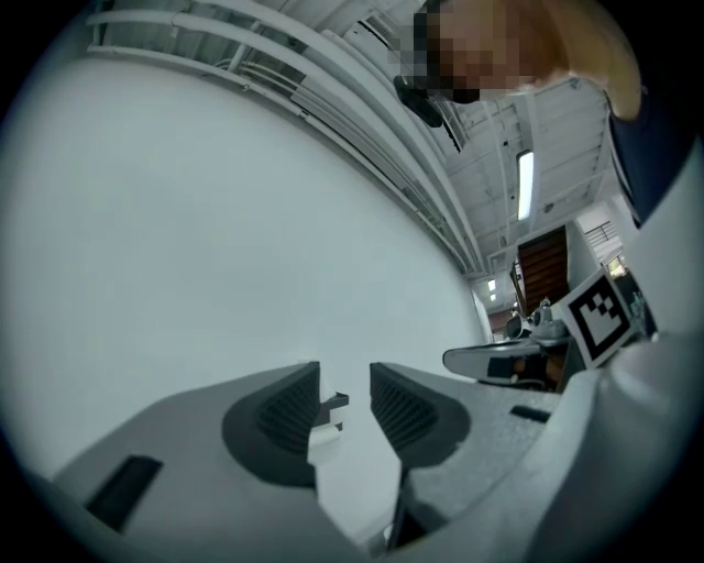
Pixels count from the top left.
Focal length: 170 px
Query: Let me know the depth of the spot at pixel (382, 172).
A: 0.36 meters
B: 1.31 meters
C: 0.19 meters
D: 0.69 meters
Result: B
Query: For this image, determine the depth of the spot at pixel (275, 344).
A: 3.68 meters
B: 0.81 meters
C: 0.38 meters
D: 1.73 meters
Result: C
Query: Distance from camera to the spot at pixel (334, 134): does it exceed 2 meters?
A: No
B: Yes
Result: A
Query: The spot at pixel (470, 189) further away than the spot at pixel (296, 161)?
A: Yes
B: No
Result: A
Query: What's the spatial distance between the spot at pixel (382, 172) and the spot at pixel (470, 189)?
A: 2.95 meters
B: 0.30 meters
C: 0.65 meters
D: 1.38 meters
Result: D
Query: What's the as-the-crow-flies distance from the spot at pixel (352, 273) to the spot at pixel (334, 134)?
A: 0.56 meters
B: 0.98 meters
Result: B
